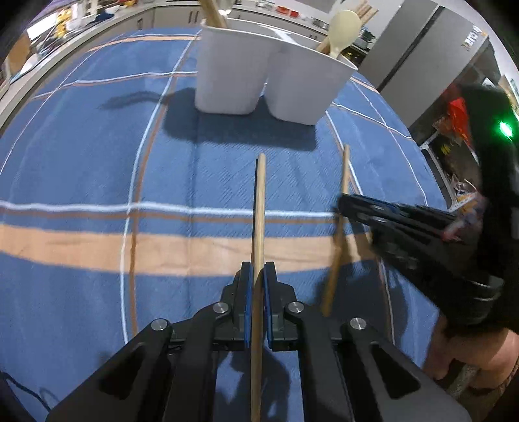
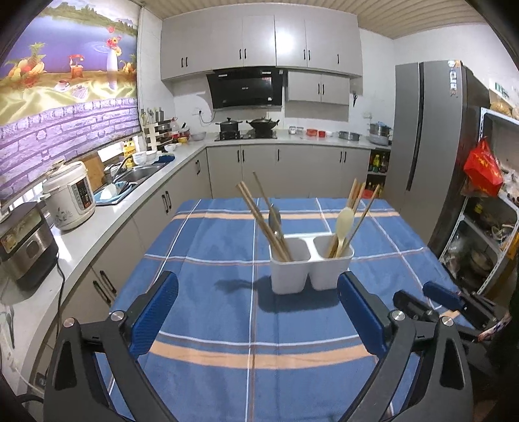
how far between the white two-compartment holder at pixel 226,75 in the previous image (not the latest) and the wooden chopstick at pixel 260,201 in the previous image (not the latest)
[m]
0.116 m.

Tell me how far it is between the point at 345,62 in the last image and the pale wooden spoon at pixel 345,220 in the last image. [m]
2.452 m.

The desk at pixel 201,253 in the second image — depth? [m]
0.483 m.

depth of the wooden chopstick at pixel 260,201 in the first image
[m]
0.153 m.

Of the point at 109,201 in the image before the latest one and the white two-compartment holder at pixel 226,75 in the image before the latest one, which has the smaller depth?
The point at 109,201 in the image before the latest one.

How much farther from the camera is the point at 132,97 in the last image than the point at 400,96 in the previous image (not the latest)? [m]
0.317 m.

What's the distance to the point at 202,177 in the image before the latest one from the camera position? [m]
0.150 m.

